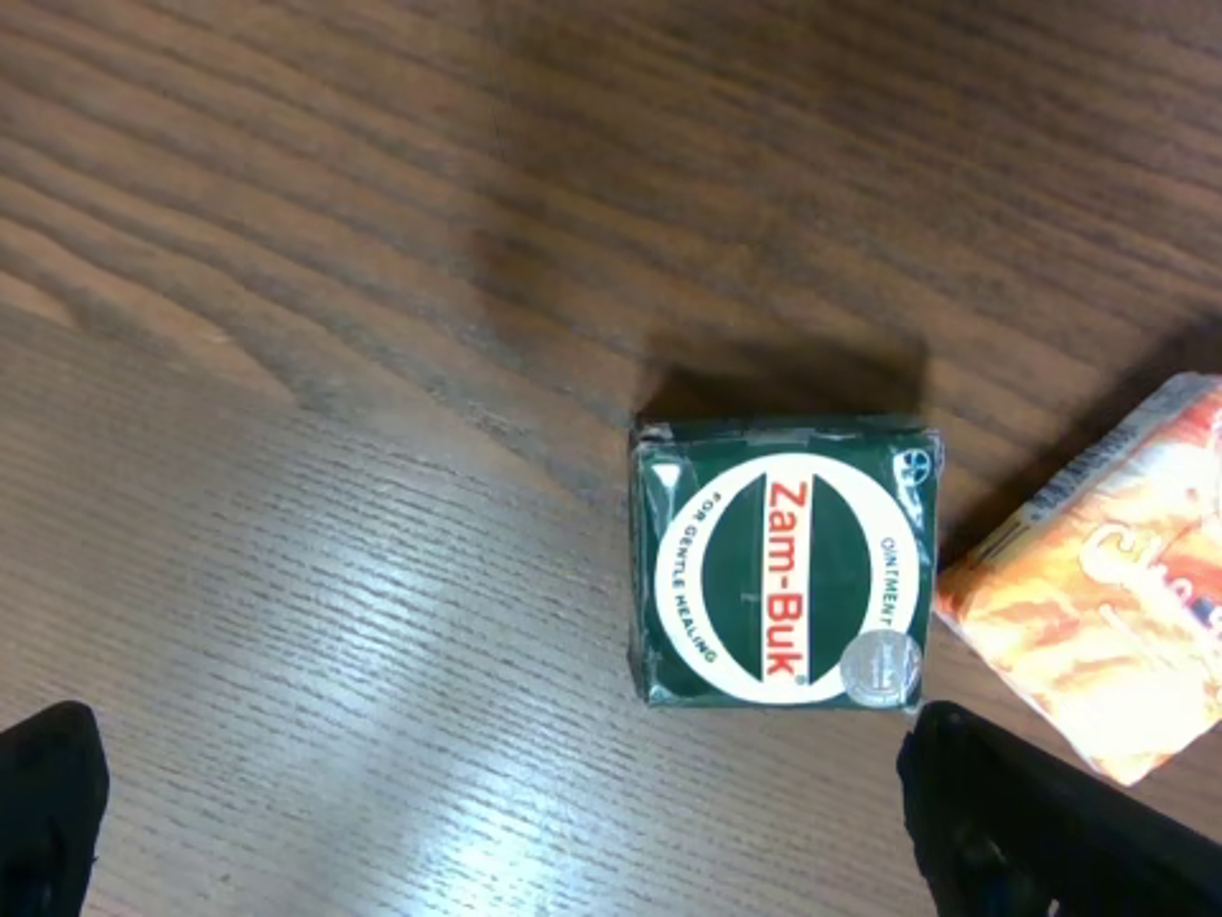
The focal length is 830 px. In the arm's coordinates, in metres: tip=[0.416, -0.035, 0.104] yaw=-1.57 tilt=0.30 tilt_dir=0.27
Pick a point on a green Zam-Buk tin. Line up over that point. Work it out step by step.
Green Zam-Buk tin: pixel (780, 508)
Where the gripper would land: (529, 522)
Error right in the picture ≈ 0.053 m
Error up in the picture ≈ 0.011 m
Picture right, in the arm's axes = (cos(yaw), sin(yaw)) = (cos(-1.57), sin(-1.57)) = (0.001, -1.000)
Picture up, in the arm's axes = (-sin(yaw), cos(yaw)) = (1.000, 0.001)
Move = error right * picture right + error up * picture up = 0.053 * (0.001, -1.000) + 0.011 * (1.000, 0.001) = (0.011, -0.053) m
Target = tip + move = (0.416, -0.035) + (0.011, -0.053) = (0.427, -0.088) m
Length of the move = sqrt(0.011^2 + (-0.053)^2) = 0.054 m
Lined up before the move (within 0.02 m)? 0.054 >= 0.02, so no
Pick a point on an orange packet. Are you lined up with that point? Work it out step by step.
Orange packet: pixel (1126, 597)
Where the gripper would land: (529, 522)
Error right in the picture ≈ 0.123 m
Error up in the picture ≈ -0.005 m
Picture right, in the arm's axes = (cos(yaw), sin(yaw)) = (cos(-1.57), sin(-1.57)) = (0.001, -1.000)
Picture up, in the arm's axes = (-sin(yaw), cos(yaw)) = (1.000, 0.001)
Move = error right * picture right + error up * picture up = 0.123 * (0.001, -1.000) + (-0.005) * (1.000, 0.001) = (-0.005, -0.123) m
Target = tip + move = (0.416, -0.035) + (-0.005, -0.123) = (0.411, -0.158) m
Length of the move = sqrt((-0.005)^2 + (-0.123)^2) = 0.123 m
Lined up (within 0.02 m)? 0.123 >= 0.02, so no
